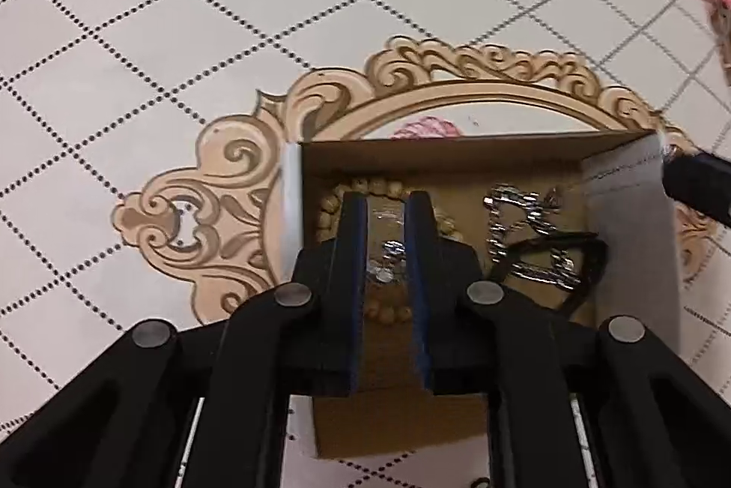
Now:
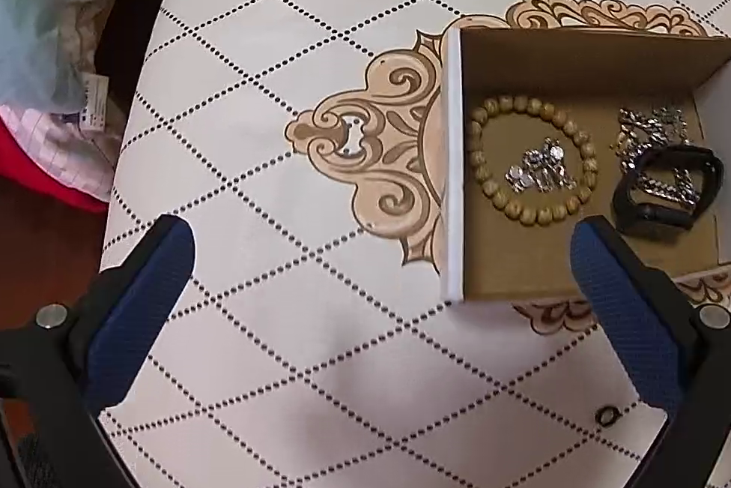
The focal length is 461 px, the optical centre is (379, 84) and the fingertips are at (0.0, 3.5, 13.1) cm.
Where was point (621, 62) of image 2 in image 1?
[499, 151]
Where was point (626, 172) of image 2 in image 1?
[497, 261]
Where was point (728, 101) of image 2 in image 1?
[620, 186]
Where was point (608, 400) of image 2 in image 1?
[481, 474]
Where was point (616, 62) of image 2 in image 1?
[494, 152]
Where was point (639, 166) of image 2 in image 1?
[512, 253]
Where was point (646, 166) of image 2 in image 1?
[520, 251]
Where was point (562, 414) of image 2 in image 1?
out of view
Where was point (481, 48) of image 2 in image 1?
[327, 149]
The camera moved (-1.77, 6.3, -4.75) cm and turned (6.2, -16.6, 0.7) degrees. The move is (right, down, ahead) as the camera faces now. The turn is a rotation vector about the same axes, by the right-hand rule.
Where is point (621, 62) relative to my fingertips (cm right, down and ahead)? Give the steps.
In image 1: (499, 151)
Lens distortion: noticeable, but triangulation still works here
With the camera's turn undone = (499, 151) rotated by (-6.2, 16.6, -0.7) degrees = (665, 213)
Disparity in y = 213 - 62 = 151 px
Pixels from centre = 213 - 84 = 129 px
Depth = (focal length * move down - pixels from centre * move ahead) / disparity = (461 * 6.3 - 129 * (-4.75)) / 151 = (2904.3 - (-612.75)) / 151 = 3517.05 / 151 = 23.3 cm
Right of the camera ≈ 13.6 cm
Down from the camera ≈ -1.2 cm
From the fingertips = (right, down, depth) - fingertips = (13.6, -1.2, 23.3) - (0.0, 3.5, 13.1) = (13.6, -4.7, 10.2) cm
Would the fingertips close on that exact spot? no
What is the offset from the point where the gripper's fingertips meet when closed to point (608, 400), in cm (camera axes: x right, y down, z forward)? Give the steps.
In image 1: (481, 474)
Lens distortion: too large to triangulate
Estimated depth ≈ 18.3 cm
Right of the camera ≈ 12.4 cm
Down from the camera ≈ 17.2 cm
From the fingertips = (right, down, depth) - fingertips = (12.4, 17.2, 18.3) - (0.0, 3.5, 13.1) = (12.4, 13.7, 5.2) cm
Would the fingertips close on that exact spot? no
